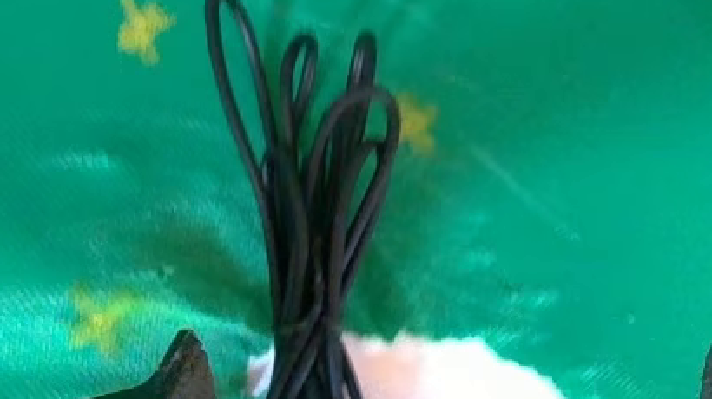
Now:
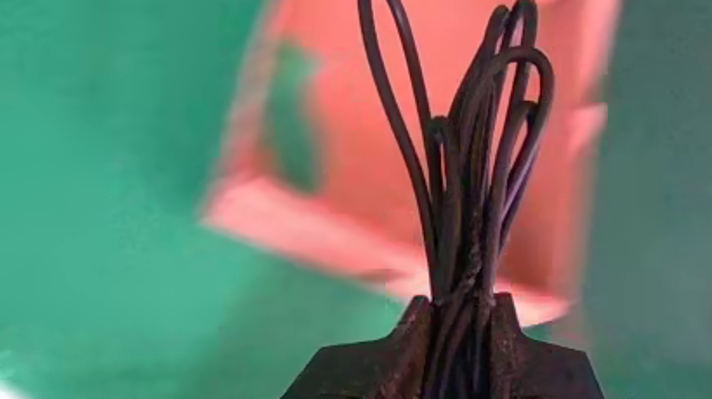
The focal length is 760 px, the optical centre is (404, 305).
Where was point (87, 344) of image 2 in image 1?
[693, 358]
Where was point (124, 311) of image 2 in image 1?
out of view
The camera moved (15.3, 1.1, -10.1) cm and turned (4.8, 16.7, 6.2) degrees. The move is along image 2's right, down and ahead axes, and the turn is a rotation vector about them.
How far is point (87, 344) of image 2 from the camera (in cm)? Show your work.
Match in image 1: (693, 358)
Lens distortion: small
Corrected for the turn = (693, 358) rotated by (-4.8, -16.7, -6.2) degrees = (467, 399)
Parallax in x = 467 - 87 = 380 px
Pixels from centre = 467 - 404 = 63 px
Depth = (focal length * move right - pixels from centre * move ahead) / parallax = (760 * 15.3 - 63 * (-10.1)) / 380 = (11628 - (-636.3)) / 380 = 12264.3 / 380 = 32.3 cm
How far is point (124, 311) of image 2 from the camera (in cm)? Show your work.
Match in image 1: out of view, so can't triangulate
Depth: about 33.2 cm
